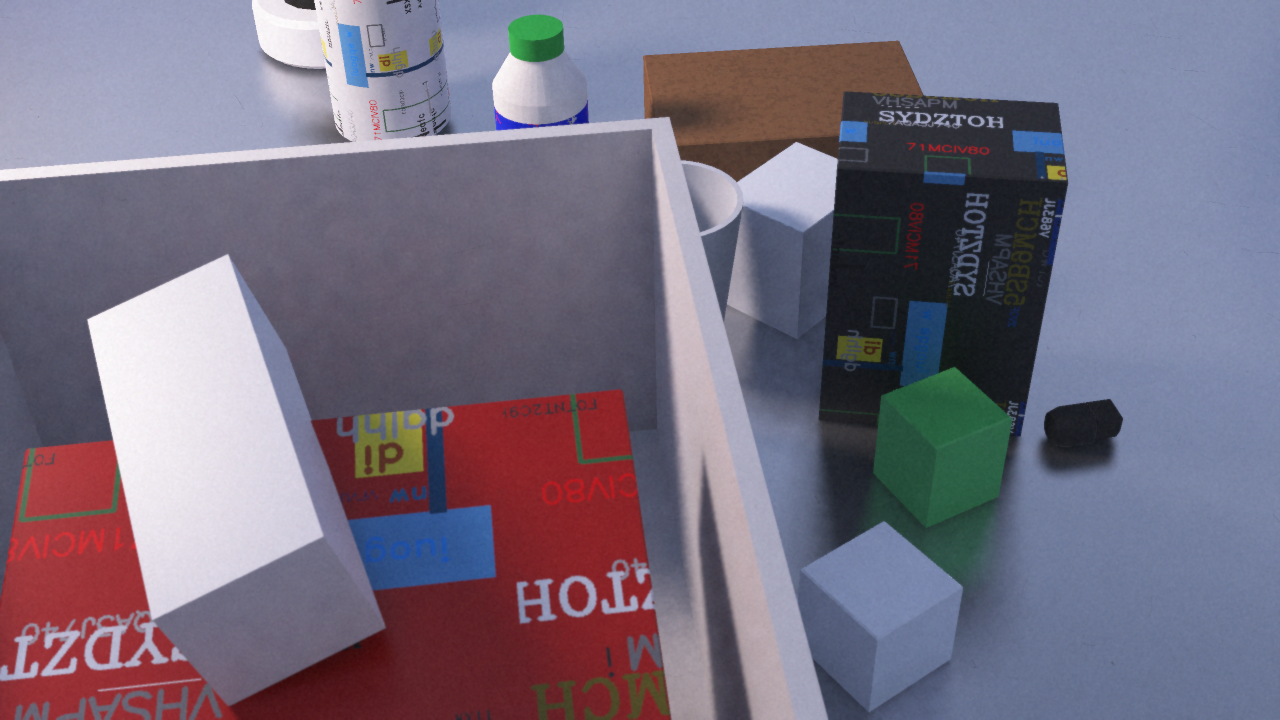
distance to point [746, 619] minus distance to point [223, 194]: -14.9 cm.
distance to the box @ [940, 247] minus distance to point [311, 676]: 18.8 cm.
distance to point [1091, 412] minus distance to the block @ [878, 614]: 12.9 cm.
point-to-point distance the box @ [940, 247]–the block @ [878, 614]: 17.2 cm.
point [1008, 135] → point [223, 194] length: 33.6 cm.
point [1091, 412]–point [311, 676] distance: 40.2 cm.
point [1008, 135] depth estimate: 66.4 cm.
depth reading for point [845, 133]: 66.8 cm.
